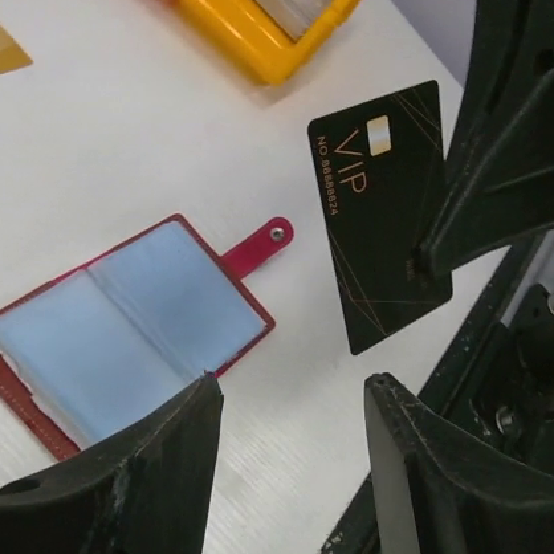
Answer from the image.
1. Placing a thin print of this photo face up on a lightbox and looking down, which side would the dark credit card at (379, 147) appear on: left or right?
Right
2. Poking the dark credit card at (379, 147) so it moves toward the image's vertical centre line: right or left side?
Right
